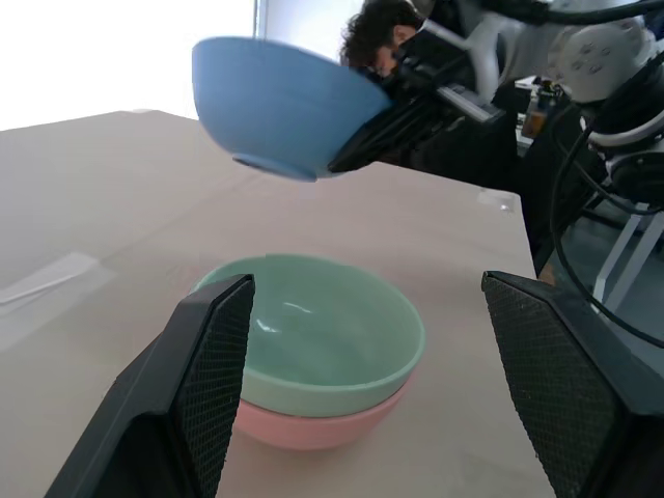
Which sits in front relative to the camera, point (206,360) or the pink bowl? If it isn't there, say "None".
=> point (206,360)
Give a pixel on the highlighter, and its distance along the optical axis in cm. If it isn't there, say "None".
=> None
